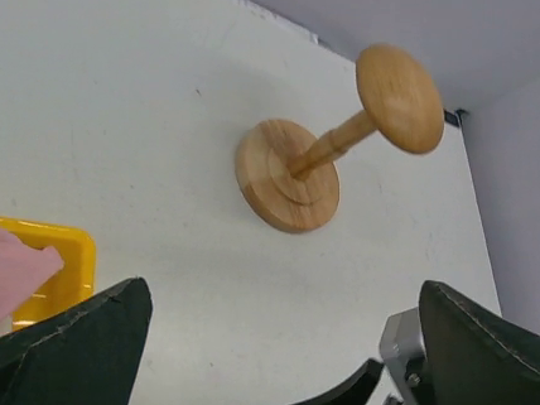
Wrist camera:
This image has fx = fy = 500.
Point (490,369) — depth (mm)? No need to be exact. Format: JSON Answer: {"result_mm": 89}
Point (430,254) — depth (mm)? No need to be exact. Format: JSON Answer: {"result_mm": 789}
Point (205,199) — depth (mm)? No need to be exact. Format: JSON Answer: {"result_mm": 577}
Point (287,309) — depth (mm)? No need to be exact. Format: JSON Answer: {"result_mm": 587}
